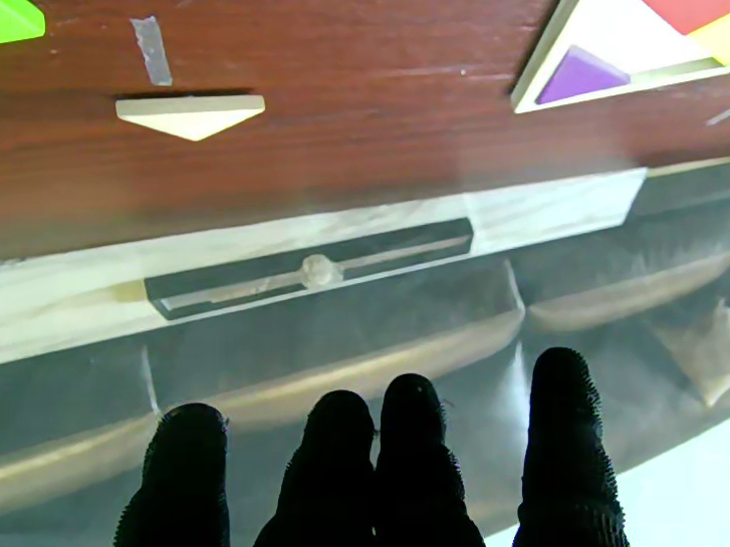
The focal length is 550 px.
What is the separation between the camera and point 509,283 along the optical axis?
0.701 m

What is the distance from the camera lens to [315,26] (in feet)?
0.780

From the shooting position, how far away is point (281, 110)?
0.324 meters

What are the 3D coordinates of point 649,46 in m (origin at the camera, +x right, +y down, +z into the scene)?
(0.162, -0.129, 0.292)

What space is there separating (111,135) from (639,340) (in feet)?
2.302

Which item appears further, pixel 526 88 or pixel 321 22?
pixel 526 88

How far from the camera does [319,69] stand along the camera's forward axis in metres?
0.280

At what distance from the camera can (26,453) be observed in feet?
1.776

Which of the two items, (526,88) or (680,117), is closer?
(526,88)

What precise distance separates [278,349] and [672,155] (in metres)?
0.566

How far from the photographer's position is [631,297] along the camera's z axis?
0.751 m

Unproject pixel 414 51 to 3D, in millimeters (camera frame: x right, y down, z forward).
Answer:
(26, -114, 276)

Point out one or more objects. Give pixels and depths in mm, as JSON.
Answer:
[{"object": "cream triangle", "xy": [190, 114], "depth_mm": 283}]

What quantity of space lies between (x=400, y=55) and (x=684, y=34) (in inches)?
6.34

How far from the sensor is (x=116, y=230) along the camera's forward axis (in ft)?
1.723

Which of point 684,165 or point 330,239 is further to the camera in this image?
point 684,165

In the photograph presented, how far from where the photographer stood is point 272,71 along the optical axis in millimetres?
274

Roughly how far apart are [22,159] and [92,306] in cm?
27.2
